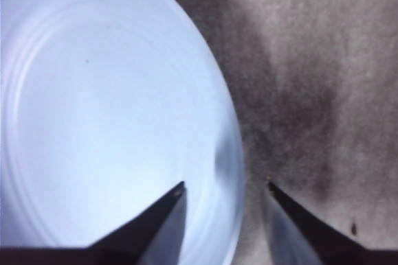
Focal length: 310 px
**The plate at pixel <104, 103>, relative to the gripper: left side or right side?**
left

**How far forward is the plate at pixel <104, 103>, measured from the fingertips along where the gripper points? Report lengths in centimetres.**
5.5cm

